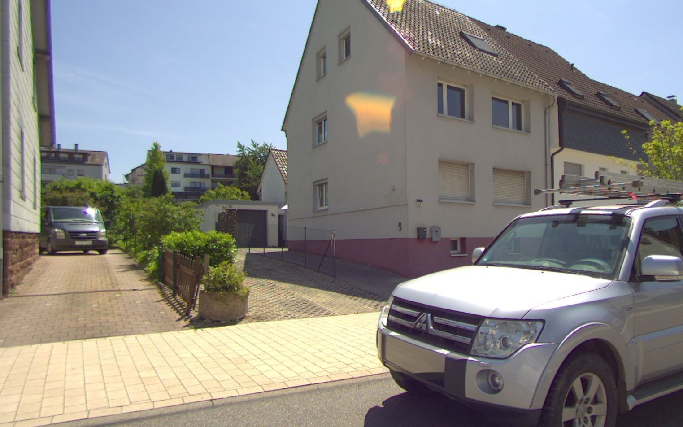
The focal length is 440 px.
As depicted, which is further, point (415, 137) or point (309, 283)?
point (415, 137)

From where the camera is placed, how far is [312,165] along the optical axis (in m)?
19.5

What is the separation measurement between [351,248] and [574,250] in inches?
455

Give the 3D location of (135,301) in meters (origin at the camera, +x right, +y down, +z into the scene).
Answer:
(-3.79, 1.57, 8.36)

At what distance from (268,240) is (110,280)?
1667cm

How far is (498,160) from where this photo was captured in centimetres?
1602

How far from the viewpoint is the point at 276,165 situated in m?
30.0

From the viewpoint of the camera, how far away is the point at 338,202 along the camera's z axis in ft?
57.2

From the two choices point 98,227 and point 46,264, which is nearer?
point 46,264

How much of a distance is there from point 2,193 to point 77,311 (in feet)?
9.56

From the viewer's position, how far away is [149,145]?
82.1 meters

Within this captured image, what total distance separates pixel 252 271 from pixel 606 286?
34.3 feet

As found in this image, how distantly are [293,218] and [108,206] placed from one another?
1382cm

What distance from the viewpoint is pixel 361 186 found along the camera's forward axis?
626 inches

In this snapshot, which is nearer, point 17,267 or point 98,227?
point 17,267

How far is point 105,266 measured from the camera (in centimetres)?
1310

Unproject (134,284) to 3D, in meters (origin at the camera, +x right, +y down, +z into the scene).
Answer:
(-4.53, 1.50, 9.97)

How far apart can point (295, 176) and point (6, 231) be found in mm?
13236

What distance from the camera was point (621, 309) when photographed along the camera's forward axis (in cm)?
299

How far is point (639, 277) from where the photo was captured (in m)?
3.38

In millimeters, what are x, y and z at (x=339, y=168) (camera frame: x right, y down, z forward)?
(-43, -1680, 17393)

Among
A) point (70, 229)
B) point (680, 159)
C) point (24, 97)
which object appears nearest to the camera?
point (680, 159)

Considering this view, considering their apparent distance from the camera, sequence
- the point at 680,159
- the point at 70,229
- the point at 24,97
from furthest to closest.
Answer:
the point at 70,229 → the point at 24,97 → the point at 680,159
